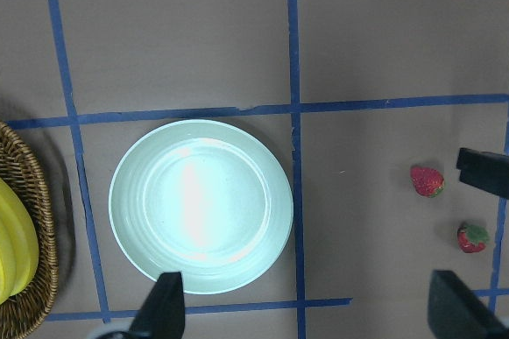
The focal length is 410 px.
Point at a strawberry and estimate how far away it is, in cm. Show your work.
Position in the image: (427, 180)
Edges: (413, 182), (443, 182)
Apparent span = 443 - 413 = 30 px
Physical span ~ 3.1 cm
Depth = focal length * physical span / apparent span = 410 * 3.1 / 30 = 42.4 cm
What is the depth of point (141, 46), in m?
0.422
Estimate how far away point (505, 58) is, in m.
0.436
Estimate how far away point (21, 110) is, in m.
0.434
